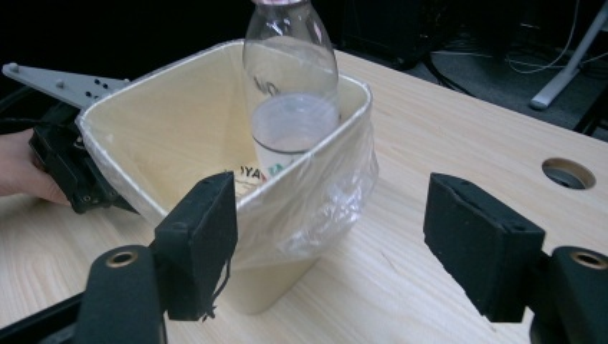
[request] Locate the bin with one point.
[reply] x=172, y=135
